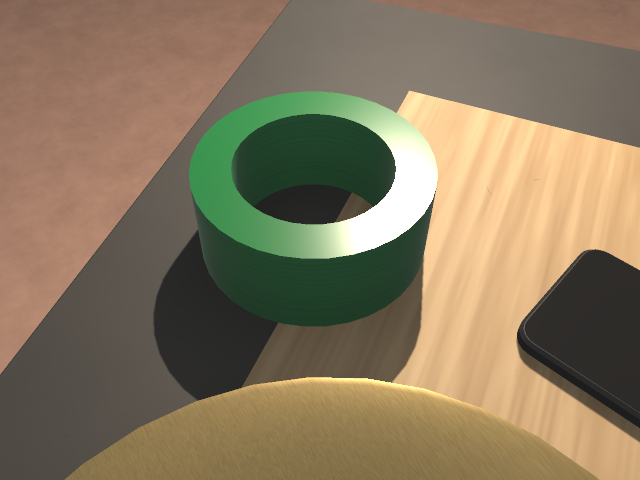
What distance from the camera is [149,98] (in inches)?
61.64

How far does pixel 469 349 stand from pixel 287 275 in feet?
0.29

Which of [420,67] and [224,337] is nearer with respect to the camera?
[224,337]

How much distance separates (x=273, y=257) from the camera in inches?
10.73

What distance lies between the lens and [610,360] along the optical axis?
285 millimetres

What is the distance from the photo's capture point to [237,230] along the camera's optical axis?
27.9 cm

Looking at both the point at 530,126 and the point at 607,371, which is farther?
the point at 530,126

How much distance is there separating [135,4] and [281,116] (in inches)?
67.29

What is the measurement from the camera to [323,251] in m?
0.27

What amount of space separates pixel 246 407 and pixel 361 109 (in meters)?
0.16

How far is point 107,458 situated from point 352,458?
91 millimetres

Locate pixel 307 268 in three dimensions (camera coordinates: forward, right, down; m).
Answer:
(0.274, -0.005, 0.012)

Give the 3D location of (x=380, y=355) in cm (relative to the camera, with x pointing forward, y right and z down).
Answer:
(29.5, 2.7, 5.1)

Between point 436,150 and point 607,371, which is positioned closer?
point 607,371

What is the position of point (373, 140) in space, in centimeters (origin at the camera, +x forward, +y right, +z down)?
(32.8, 2.6, -4.9)

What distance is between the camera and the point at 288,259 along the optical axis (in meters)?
0.27

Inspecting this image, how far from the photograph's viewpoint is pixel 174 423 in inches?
10.08

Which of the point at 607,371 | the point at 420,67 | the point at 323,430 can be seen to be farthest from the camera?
the point at 420,67

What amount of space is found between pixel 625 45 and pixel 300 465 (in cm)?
178.9

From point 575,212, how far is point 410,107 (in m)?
0.12

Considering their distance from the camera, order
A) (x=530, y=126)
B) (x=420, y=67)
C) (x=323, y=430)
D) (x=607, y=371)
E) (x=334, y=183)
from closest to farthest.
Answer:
(x=323, y=430) < (x=607, y=371) < (x=334, y=183) < (x=530, y=126) < (x=420, y=67)

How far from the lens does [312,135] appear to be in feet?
1.12

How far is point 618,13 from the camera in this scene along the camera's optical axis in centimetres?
184.4
